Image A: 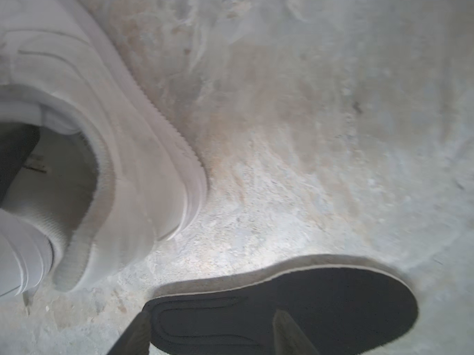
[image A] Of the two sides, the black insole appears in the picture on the right.
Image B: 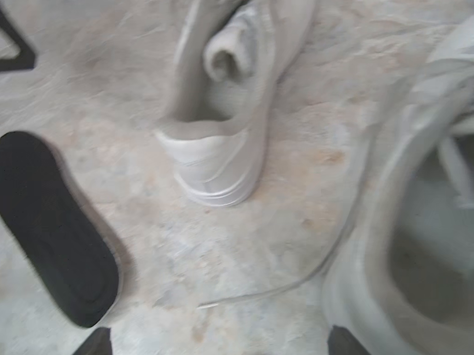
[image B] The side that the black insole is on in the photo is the left.
